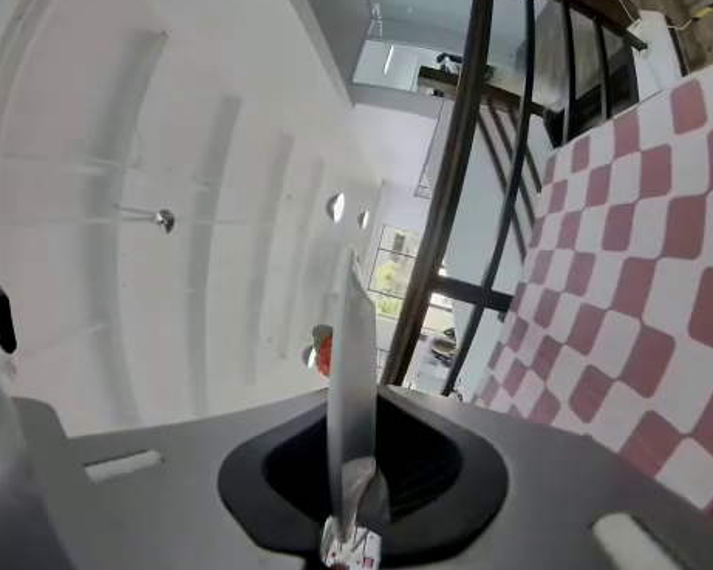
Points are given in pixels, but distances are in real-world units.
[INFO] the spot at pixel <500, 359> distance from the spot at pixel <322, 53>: 2.748m
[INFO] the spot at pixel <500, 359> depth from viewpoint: 0.556m
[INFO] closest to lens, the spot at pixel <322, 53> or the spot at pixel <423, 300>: the spot at pixel <423, 300>
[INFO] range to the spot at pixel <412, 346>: 0.723m
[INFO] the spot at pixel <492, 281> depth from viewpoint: 0.652m
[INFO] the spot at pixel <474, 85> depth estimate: 0.525m
